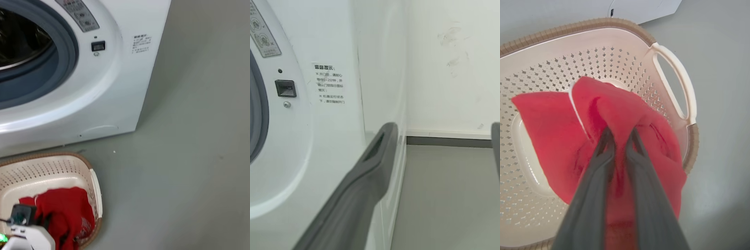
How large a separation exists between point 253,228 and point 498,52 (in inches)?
32.60

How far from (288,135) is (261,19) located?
0.510 ft

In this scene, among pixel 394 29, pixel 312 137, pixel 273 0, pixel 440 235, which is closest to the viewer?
pixel 273 0

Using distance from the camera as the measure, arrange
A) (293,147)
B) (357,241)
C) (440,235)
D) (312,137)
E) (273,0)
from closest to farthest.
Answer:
1. (357,241)
2. (273,0)
3. (312,137)
4. (293,147)
5. (440,235)

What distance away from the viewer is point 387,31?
0.434 meters

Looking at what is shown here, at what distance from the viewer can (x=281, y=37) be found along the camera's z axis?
1.014 feet

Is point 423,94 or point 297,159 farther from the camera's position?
point 423,94

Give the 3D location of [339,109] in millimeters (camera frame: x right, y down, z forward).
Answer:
(-42, -20, 319)

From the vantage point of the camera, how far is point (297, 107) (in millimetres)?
355

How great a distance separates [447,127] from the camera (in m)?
0.968

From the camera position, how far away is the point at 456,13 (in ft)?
2.461

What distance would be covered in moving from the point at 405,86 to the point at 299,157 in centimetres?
53.2

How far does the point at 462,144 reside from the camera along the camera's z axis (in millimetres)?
989

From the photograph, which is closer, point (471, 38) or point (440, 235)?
point (440, 235)

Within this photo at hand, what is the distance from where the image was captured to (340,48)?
0.279 metres

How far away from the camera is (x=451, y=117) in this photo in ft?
3.088

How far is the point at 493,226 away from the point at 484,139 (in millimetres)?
395

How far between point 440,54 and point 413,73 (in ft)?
0.405

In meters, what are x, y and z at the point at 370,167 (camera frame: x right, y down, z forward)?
(-0.001, 0.015, 0.092)

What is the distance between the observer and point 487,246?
604 mm

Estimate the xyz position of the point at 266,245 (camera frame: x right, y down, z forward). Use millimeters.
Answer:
(-194, 222, 506)

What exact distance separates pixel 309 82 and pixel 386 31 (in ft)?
0.615
